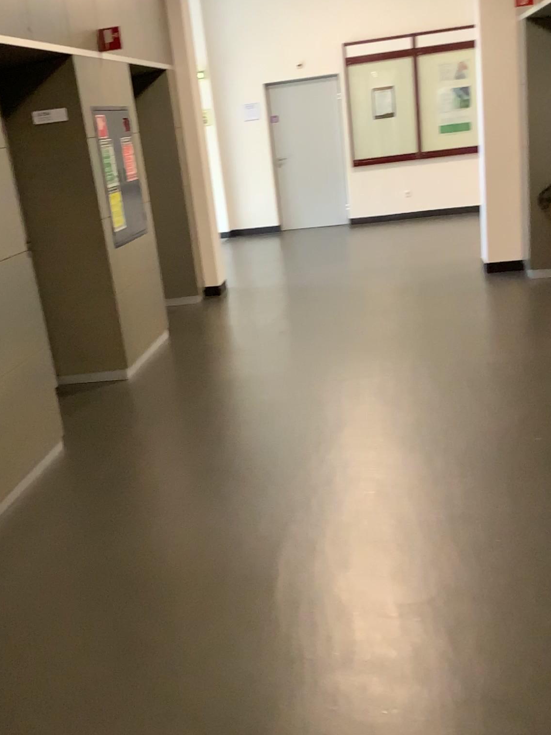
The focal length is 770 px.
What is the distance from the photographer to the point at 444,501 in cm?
319

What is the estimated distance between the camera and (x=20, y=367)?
12.4ft

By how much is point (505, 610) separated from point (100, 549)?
5.11 ft

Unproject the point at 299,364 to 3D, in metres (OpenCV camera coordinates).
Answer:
(0.15, -0.02, 5.00)

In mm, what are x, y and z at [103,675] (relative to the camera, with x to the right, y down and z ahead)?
(-527, 944, 2385)

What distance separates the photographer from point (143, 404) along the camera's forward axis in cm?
462

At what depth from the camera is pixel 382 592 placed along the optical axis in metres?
2.66

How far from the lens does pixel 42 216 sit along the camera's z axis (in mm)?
4799

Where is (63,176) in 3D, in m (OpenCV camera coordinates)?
(-1.34, -1.21, 4.78)

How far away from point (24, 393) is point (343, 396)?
1.75m

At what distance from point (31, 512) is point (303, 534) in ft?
4.20

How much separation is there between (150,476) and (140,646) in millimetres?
1272

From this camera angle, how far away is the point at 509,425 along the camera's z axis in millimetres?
3822

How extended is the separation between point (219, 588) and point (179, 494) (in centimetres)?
79

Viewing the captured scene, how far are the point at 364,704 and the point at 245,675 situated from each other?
370 millimetres

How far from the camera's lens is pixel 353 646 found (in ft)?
7.90

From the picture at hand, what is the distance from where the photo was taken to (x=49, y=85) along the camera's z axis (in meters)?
4.63

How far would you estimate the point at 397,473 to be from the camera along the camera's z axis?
11.4 ft
